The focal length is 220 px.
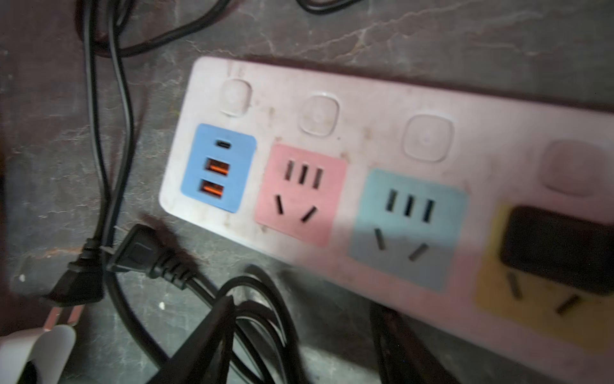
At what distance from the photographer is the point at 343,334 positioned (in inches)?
4.32

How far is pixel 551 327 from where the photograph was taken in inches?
2.62

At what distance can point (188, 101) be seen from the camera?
0.360 feet

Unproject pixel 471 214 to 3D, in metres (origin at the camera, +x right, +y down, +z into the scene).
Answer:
(0.057, 0.008, 0.073)

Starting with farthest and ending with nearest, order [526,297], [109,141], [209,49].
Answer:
[109,141] → [209,49] → [526,297]

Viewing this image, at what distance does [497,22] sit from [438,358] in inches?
5.83

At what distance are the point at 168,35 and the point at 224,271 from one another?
6.17 inches

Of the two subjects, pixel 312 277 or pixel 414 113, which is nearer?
pixel 414 113

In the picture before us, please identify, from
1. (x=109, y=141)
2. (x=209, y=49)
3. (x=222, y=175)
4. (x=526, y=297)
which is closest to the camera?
(x=526, y=297)

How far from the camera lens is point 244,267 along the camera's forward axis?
128 mm

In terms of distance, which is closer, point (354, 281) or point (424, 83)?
point (354, 281)

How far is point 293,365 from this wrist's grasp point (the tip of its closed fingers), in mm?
40

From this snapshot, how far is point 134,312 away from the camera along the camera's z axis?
0.15 m

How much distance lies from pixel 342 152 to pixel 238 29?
0.377 ft

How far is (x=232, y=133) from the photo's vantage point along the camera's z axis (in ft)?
0.33

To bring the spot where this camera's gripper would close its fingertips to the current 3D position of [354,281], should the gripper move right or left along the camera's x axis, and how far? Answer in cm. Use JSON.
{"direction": "right", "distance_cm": 1.9}

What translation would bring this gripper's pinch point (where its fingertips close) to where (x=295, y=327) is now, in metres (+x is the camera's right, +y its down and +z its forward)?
(-0.005, 0.020, 0.021)

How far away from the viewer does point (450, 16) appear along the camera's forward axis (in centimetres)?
10.6

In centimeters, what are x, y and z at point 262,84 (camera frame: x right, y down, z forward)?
(-1.9, -4.4, 9.8)

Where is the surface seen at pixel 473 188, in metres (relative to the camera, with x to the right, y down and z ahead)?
(0.058, 0.000, 0.073)

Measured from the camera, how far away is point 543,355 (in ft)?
0.22

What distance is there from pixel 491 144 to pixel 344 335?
3.96 inches

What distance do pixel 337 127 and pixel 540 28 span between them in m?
0.10

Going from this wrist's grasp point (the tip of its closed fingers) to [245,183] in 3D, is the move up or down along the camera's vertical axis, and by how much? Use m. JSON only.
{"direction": "up", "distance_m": 0.052}

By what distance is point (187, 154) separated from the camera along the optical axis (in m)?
0.11

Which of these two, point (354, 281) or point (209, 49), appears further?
point (209, 49)

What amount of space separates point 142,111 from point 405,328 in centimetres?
20.1
